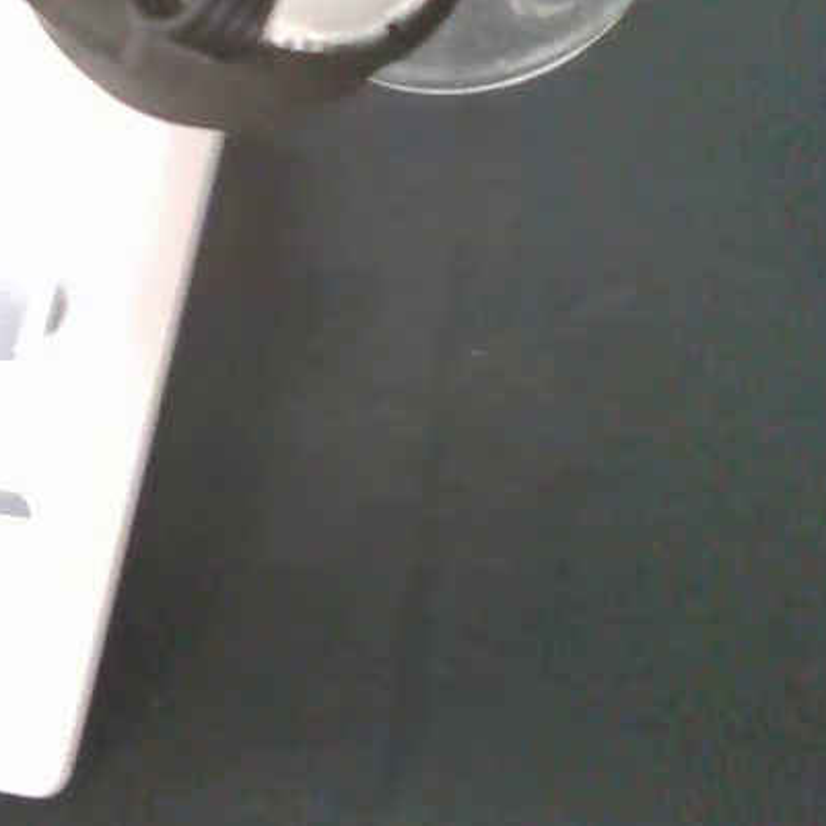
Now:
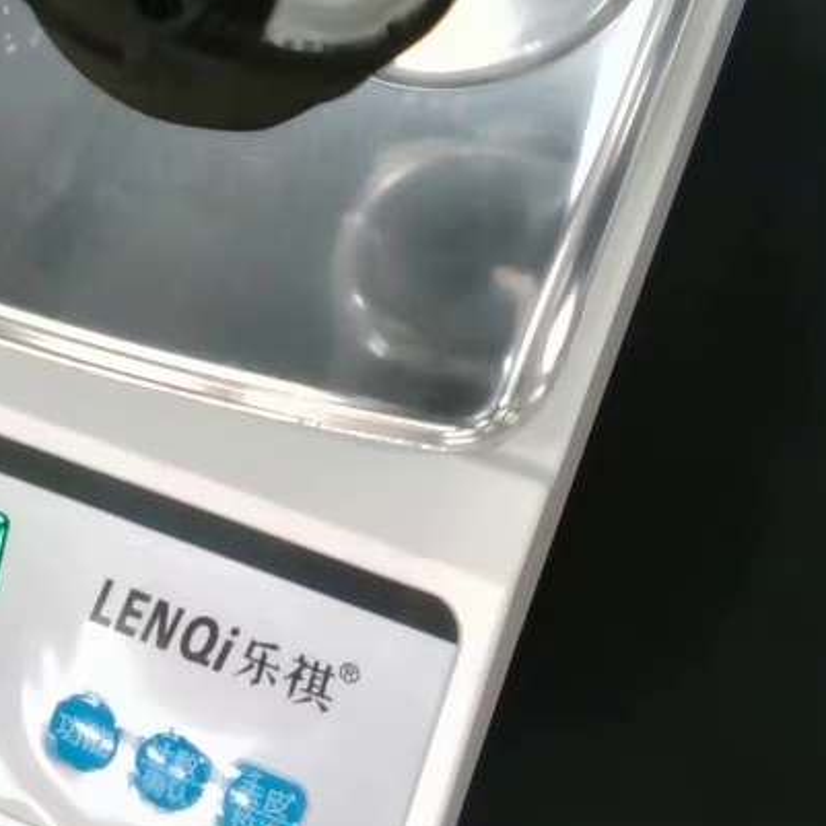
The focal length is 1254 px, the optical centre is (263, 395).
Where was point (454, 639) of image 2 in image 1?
[33, 518]
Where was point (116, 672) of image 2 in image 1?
out of view
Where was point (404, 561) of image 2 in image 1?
out of view
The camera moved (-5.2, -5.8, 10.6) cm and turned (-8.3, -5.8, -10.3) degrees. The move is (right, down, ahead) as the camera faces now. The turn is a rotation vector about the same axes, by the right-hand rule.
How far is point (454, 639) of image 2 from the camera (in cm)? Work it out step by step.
Same point in image 1: (33, 518)
Lens distortion: small
Without the rotation = (33, 518) rotated by (8.3, 5.8, 10.3) degrees = (160, 305)
Disparity in y = 305 - 639 = -334 px
Pixels from centre = 305 - 395 = -90 px
Depth = (focal length * move down - pixels from centre * move ahead) / disparity = (1254 * (-5.8) - (-90) * 10.6) / (-334) = (-7273.2 - (-954)) / (-334) = -6319.2 / (-334) = 18.9 cm
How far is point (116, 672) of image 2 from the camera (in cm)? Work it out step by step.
Same point in image 1: out of view, so can't triangulate
Estimated depth ≈ 20.7 cm
